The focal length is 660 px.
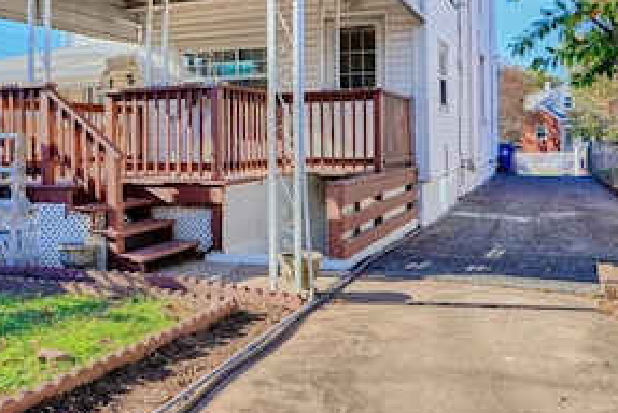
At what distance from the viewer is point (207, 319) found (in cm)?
495

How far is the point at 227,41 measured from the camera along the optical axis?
1065 cm

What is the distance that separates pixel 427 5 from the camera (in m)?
9.91

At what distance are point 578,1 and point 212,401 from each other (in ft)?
14.4

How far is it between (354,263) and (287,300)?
1.68 m

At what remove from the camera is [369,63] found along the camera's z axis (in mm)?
10357

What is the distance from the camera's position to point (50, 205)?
22.2 feet

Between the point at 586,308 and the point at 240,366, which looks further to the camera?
the point at 586,308

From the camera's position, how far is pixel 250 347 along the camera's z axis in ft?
14.8

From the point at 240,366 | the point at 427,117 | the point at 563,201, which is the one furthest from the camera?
the point at 563,201

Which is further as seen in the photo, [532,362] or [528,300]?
[528,300]

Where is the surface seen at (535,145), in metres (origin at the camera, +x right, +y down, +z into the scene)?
(14.99, -4.27, 45.14)

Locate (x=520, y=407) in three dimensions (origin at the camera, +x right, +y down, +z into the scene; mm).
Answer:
(1080, 1022, 3663)

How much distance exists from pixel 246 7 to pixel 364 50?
2.04 meters

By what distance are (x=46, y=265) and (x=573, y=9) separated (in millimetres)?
5546

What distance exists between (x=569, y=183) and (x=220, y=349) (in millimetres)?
17116

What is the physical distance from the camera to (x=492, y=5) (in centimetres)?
2132

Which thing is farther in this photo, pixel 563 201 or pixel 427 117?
pixel 563 201

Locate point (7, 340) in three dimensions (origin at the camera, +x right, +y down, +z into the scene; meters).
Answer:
(-1.97, 0.86, 4.30)

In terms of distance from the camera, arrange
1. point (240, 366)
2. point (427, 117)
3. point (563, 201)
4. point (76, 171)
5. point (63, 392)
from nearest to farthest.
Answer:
point (63, 392)
point (240, 366)
point (76, 171)
point (427, 117)
point (563, 201)

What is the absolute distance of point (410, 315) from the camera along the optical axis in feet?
17.8

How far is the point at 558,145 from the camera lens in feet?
149

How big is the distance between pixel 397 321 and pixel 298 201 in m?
1.35
